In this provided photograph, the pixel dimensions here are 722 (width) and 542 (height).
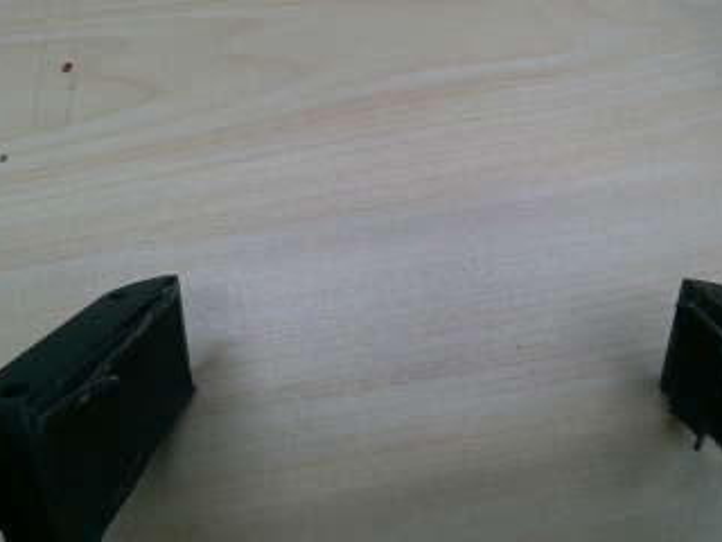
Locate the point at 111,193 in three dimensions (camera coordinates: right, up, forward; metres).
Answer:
(-0.060, 0.019, 0.120)

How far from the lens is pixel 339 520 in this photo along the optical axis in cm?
8.7

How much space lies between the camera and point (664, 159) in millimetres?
118

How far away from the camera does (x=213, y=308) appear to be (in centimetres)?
10.6

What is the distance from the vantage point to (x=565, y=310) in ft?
0.335

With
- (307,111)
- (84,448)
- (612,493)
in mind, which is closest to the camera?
(84,448)

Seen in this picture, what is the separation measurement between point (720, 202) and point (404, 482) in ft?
0.322

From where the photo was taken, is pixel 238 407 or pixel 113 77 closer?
pixel 238 407

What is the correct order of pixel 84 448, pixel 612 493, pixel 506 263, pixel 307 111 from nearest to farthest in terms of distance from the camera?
pixel 84 448 < pixel 612 493 < pixel 506 263 < pixel 307 111

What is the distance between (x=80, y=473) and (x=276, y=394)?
0.039m

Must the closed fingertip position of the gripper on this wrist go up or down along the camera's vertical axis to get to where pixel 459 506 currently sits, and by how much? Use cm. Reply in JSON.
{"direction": "down", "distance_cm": 3.5}

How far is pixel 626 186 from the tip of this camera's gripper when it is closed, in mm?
57

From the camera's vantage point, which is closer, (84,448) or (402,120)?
(84,448)

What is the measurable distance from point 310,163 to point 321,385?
55 millimetres

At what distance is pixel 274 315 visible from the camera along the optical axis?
4.11 inches

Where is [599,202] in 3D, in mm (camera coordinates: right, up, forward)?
(57, 16, 114)

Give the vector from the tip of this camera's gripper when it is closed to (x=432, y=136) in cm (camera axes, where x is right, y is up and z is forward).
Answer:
(0.4, 4.2, 1.1)

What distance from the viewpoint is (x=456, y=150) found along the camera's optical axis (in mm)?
122

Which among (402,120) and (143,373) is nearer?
(143,373)

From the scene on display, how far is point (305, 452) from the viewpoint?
92 millimetres

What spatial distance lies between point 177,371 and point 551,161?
97 millimetres

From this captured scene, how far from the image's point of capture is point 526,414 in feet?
0.306

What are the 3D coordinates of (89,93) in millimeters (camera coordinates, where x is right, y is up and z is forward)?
(-73, 48, 135)

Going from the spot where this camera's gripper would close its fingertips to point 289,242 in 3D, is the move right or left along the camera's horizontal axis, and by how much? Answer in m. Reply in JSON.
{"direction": "left", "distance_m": 0.030}

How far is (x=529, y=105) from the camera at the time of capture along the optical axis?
0.128m

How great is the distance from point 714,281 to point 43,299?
0.479ft
